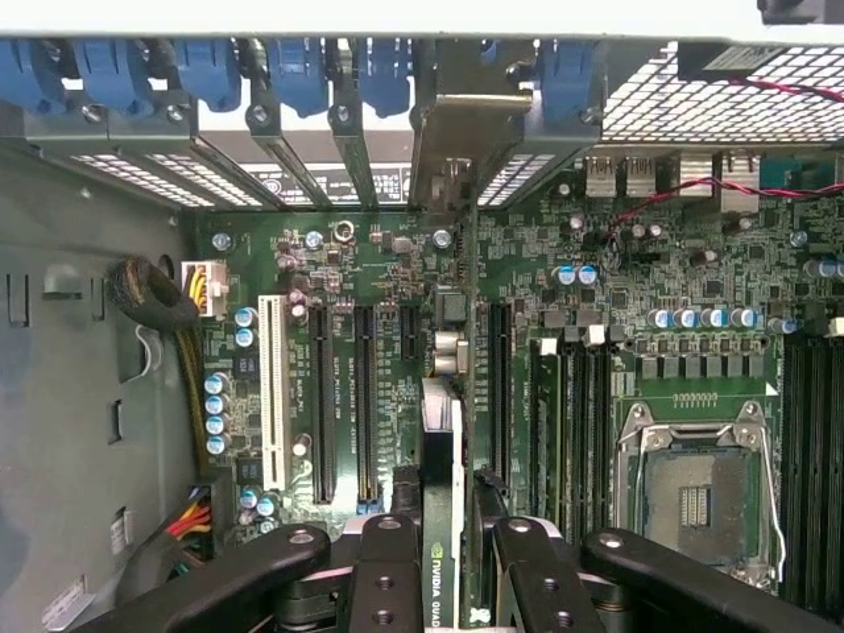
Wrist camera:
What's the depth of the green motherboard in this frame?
245 millimetres
